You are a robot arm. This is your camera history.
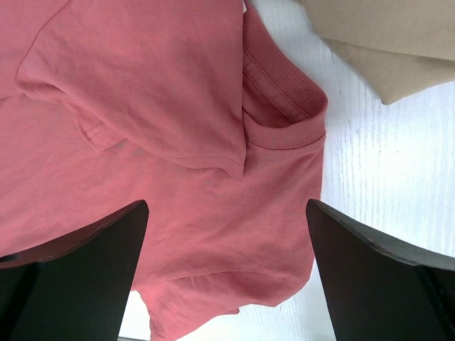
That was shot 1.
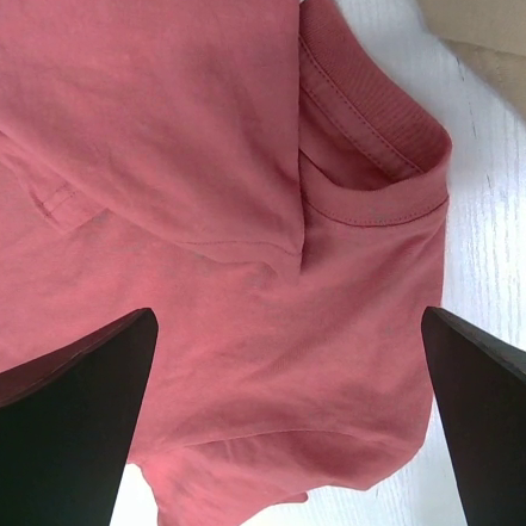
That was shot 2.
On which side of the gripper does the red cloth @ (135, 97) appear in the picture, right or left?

Left.

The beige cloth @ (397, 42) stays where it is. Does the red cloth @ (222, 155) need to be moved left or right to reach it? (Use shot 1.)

Right.

